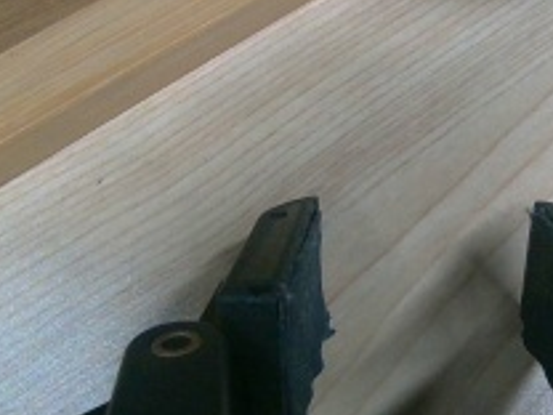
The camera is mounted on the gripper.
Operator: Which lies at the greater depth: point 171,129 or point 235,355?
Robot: point 171,129
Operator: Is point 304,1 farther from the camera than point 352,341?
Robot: yep
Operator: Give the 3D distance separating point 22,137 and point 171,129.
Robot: 0.028m
